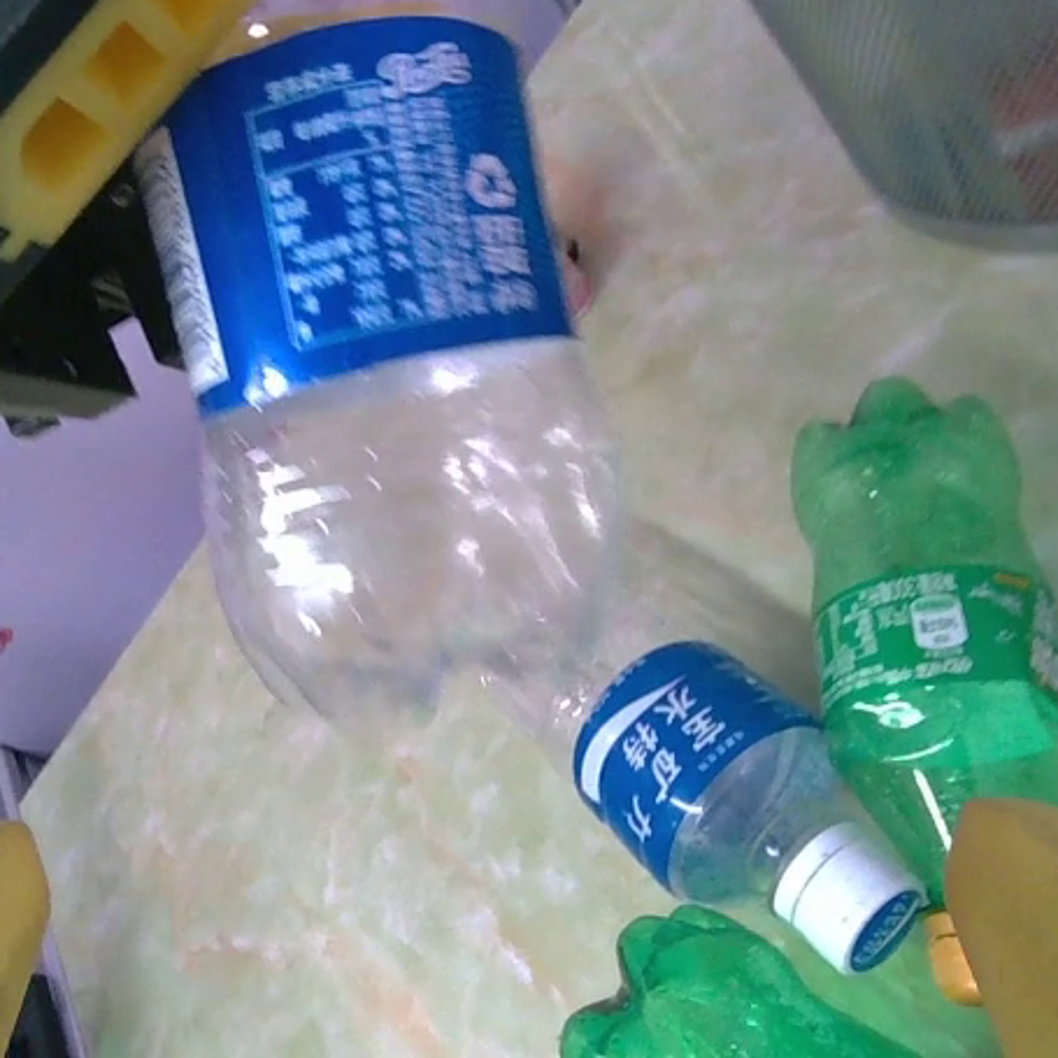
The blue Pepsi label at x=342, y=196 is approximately 2 inches in width.
